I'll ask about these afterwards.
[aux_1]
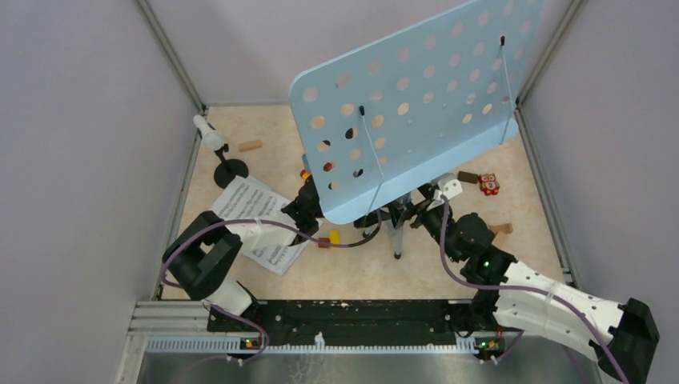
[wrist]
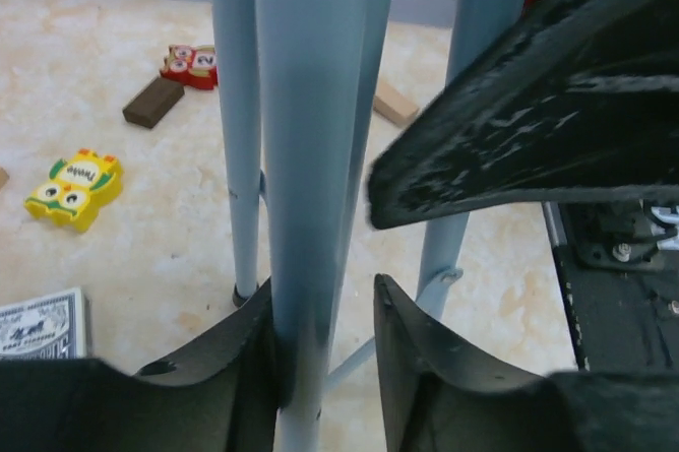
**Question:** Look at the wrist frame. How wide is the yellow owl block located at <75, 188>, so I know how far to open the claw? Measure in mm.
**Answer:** 70

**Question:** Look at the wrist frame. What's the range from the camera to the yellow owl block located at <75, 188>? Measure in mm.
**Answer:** 350

